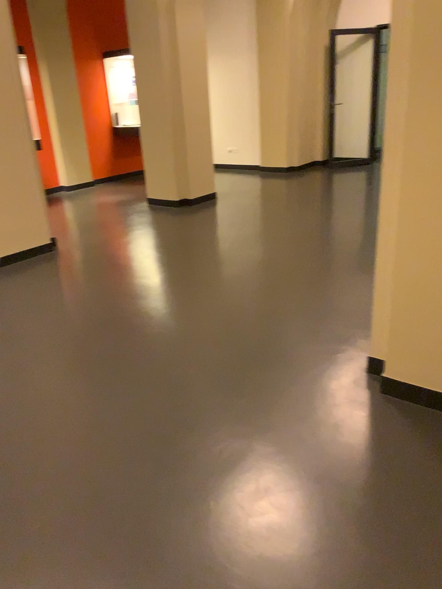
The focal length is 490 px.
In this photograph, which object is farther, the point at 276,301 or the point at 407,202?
the point at 276,301

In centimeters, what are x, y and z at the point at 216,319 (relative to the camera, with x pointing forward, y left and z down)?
(319, 2, 21)

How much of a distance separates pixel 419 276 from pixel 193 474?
3.96ft

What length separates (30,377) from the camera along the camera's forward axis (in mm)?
2652

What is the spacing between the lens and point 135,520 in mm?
1709

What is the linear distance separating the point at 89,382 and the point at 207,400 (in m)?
0.66

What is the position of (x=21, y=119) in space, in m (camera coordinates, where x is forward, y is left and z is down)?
(4.43, 1.81, -1.53)

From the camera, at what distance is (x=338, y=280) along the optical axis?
362 centimetres

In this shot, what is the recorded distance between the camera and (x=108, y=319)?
10.7 feet

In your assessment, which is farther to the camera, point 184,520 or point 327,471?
point 327,471

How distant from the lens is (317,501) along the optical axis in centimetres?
174

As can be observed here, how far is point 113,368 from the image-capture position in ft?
8.82

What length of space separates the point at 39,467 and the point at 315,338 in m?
1.62

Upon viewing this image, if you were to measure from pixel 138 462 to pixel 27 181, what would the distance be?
3.37 meters

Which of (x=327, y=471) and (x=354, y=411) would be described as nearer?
(x=327, y=471)

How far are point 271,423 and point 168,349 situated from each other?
899 mm

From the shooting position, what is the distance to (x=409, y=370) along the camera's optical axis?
86.4 inches

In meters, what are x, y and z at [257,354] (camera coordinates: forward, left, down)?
(2.74, -0.21, 0.37)

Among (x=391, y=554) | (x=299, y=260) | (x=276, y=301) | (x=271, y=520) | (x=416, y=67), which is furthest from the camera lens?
(x=299, y=260)

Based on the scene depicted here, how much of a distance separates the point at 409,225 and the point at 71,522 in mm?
1697

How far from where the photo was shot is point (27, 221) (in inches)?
182

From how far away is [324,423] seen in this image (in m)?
2.14

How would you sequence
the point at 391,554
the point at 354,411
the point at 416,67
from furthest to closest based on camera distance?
the point at 354,411 > the point at 416,67 > the point at 391,554
